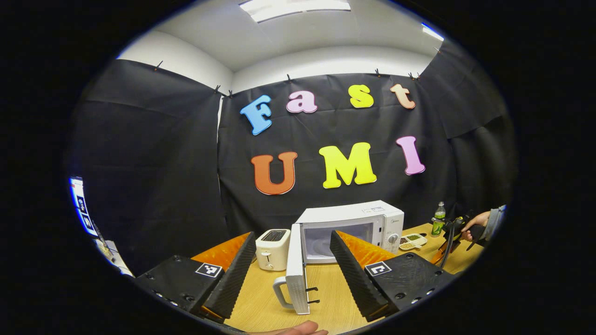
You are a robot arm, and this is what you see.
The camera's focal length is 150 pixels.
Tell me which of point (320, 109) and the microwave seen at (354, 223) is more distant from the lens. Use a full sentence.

Out of point (320, 109) and the microwave seen at (354, 223), the one further from the camera is point (320, 109).

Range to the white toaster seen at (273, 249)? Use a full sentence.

Looking through the camera, the white toaster seen at (273, 249) is about 45.5 centimeters away.

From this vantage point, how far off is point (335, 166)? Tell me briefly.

The camera sees point (335, 166) at a depth of 87.8 centimeters.

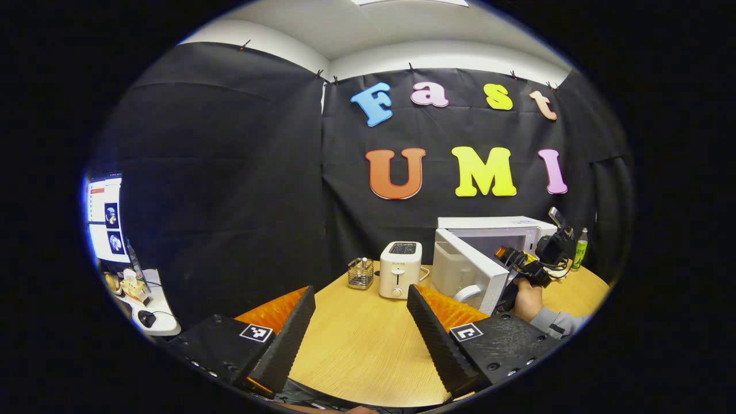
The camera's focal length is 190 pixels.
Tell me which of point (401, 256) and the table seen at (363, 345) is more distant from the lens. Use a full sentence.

Out of point (401, 256) and the table seen at (363, 345), the one further from the camera is point (401, 256).

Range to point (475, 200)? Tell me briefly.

Looking through the camera, point (475, 200) is about 77.4 centimeters away.

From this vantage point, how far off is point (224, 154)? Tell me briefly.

The camera sees point (224, 154) at a depth of 54.1 centimeters.

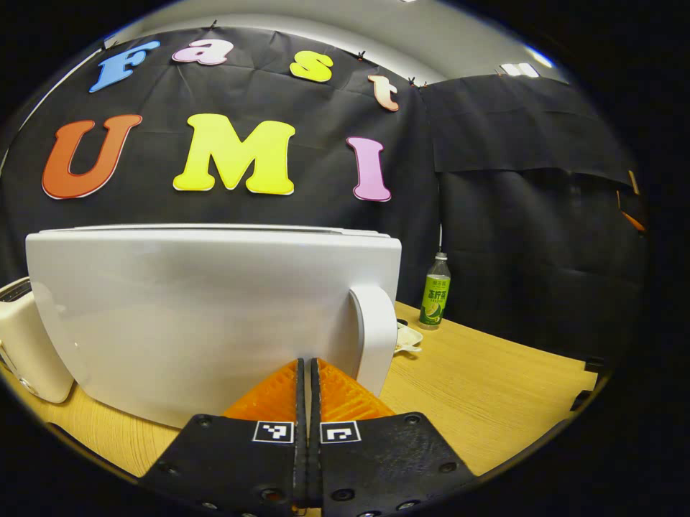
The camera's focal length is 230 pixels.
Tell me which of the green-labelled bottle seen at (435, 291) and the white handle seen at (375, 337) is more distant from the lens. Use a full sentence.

Out of the green-labelled bottle seen at (435, 291) and the white handle seen at (375, 337), the one further from the camera is the green-labelled bottle.

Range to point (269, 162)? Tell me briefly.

Looking through the camera, point (269, 162) is about 56.8 centimeters away.

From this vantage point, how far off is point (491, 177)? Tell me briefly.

The camera sees point (491, 177) at a depth of 76.8 centimeters.

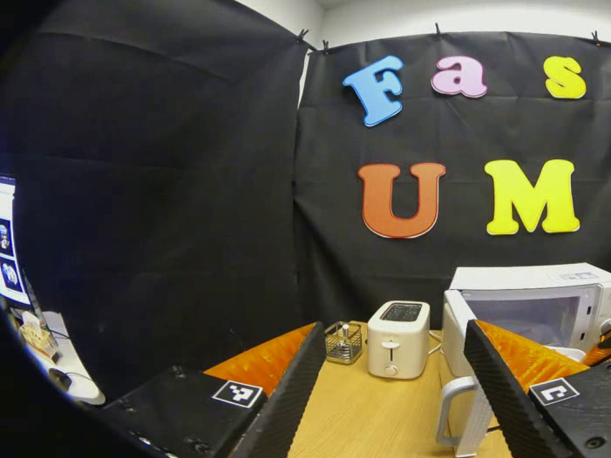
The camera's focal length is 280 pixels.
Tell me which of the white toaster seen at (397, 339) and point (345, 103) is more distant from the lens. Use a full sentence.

Out of the white toaster seen at (397, 339) and point (345, 103), the one further from the camera is point (345, 103).

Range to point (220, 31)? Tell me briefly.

Looking through the camera, point (220, 31) is about 73.5 centimeters away.

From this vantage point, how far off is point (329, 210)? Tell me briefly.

The camera sees point (329, 210) at a depth of 101.2 centimeters.

